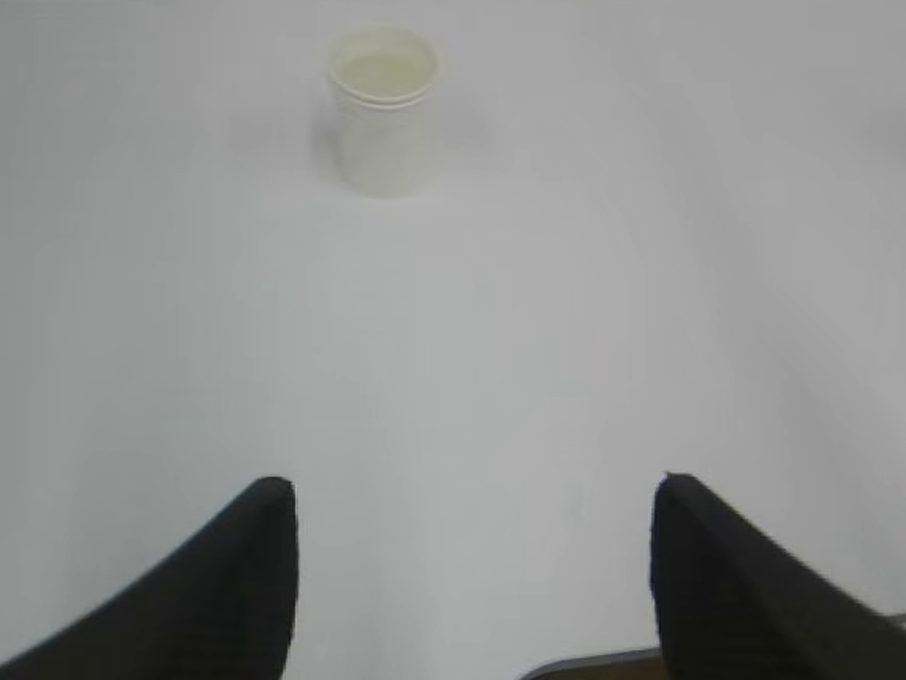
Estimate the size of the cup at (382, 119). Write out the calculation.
Physical size ≈ 10.4 cm
Endpoints: (382, 27), (382, 196)
Size in the image = 196 − 27 = 169 px
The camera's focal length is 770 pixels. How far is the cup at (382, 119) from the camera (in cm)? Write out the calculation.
Distance = focal length × physical size ÷ size in the image = 770 × 10.4 ÷ 169 = 47.4 cm
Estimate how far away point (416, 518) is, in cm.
38.0
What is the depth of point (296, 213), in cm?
50.0
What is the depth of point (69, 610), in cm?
34.0
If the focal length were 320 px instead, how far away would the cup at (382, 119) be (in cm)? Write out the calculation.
Distance = focal length × physical size ÷ size in the image = 320 × 10.4 ÷ 169 = 19.7 cm
